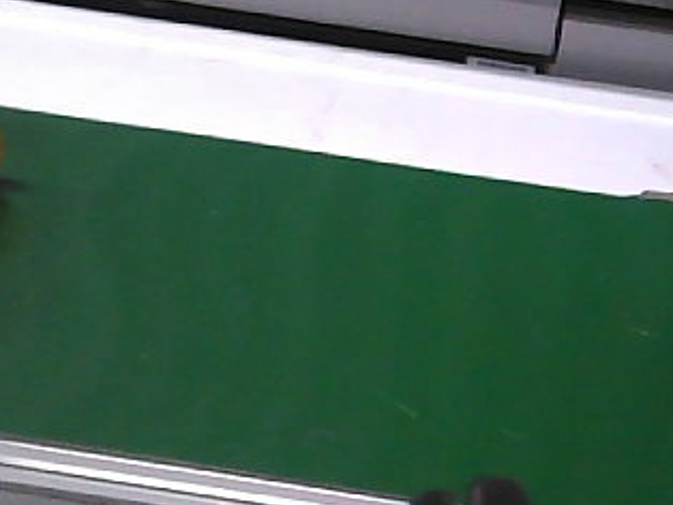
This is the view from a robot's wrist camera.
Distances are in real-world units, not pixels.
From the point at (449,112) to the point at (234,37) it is 5.1 inches.
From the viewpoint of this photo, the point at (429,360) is 12.9 inches away.
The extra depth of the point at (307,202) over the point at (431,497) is 10.9 inches.
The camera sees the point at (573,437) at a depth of 12.0 inches.
